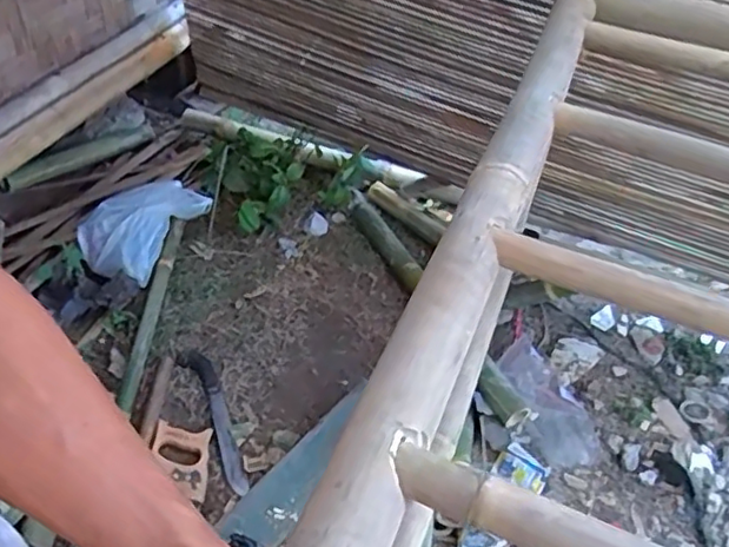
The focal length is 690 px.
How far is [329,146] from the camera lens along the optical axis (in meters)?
2.099

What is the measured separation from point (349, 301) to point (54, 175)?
3.260 feet

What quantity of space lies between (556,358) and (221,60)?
4.244 feet

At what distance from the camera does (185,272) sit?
1.844 metres

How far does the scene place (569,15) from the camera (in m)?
1.167

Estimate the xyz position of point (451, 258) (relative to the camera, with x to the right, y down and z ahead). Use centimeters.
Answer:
(8.9, -1.5, 70.5)

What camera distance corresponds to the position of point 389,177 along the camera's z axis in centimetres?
208.7

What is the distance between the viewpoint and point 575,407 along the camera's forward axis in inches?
64.49

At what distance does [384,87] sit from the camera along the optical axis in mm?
1856

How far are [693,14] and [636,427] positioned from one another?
3.005 ft

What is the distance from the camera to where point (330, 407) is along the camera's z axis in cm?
156.6

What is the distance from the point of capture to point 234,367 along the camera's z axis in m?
1.630

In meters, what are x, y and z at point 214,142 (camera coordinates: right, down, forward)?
(-0.473, -0.415, 2.192)

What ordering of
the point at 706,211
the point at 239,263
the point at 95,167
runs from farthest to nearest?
the point at 95,167
the point at 239,263
the point at 706,211

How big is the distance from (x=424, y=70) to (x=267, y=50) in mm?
475

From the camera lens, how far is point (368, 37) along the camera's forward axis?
5.831 ft

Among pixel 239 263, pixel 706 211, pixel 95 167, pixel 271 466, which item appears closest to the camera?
pixel 271 466

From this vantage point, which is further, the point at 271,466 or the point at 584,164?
the point at 584,164

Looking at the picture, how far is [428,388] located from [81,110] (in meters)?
1.486

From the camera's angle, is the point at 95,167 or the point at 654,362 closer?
the point at 654,362

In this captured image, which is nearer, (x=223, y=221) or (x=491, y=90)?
(x=491, y=90)

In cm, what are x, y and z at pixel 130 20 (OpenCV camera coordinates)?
(-63.0, -67.8, 186.2)

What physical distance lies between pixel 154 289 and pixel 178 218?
221 mm
